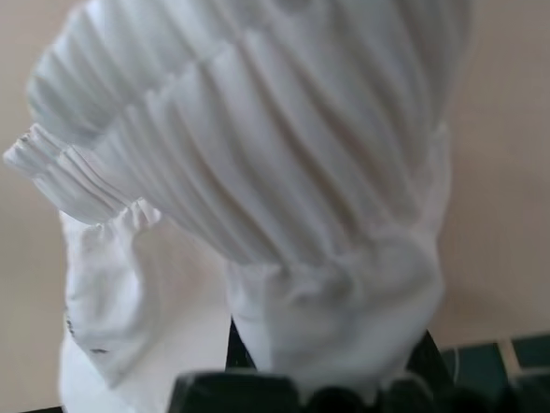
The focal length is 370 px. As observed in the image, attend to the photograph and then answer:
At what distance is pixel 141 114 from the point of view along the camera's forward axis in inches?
4.45

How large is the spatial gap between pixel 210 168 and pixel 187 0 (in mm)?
49

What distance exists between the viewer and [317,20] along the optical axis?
99mm

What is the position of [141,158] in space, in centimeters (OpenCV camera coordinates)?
(-4.1, -1.5, 11.4)

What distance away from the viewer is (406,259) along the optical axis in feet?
0.314

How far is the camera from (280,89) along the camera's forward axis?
101 millimetres

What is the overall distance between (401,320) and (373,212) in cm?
2.9

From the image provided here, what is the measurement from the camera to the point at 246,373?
5.2 cm

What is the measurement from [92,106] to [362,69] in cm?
8.7

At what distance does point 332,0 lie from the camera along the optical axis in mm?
98

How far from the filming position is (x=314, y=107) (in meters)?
0.101

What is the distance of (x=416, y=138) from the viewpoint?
0.357 feet

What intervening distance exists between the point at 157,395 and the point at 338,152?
0.116 m

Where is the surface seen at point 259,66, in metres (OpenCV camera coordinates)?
(-0.004, -0.039, 0.102)

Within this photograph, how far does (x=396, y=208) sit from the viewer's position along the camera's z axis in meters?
0.105

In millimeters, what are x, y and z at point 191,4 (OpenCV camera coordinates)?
(-24, -58, 105)

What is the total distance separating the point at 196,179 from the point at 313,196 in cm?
3.3

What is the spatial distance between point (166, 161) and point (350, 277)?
6.2 centimetres
